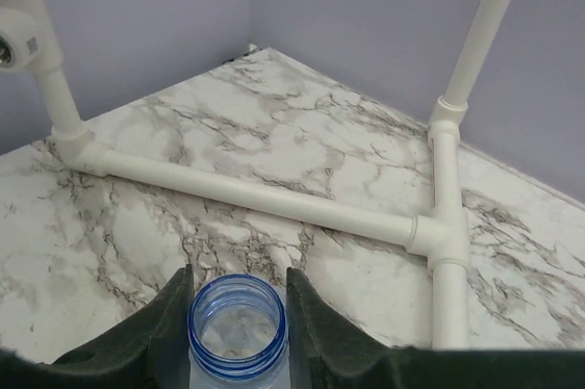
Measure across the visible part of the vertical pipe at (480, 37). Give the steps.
Physical size ~ 2.4 cm
Edges: (468, 33), (491, 42)
Apparent size = sqrt((491 - 468)**2 + (42 - 33)**2) = 25 px
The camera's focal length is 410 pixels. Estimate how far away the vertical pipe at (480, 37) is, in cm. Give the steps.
Depth = focal length * physical size / apparent size = 410 * 2.4 / 25 = 39.4 cm
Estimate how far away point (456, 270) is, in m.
0.322
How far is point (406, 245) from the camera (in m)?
0.355
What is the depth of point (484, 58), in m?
0.411
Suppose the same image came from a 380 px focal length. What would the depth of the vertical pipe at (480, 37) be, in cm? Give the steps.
Depth = focal length * physical size / apparent size = 380 * 2.4 / 25 = 36.5 cm
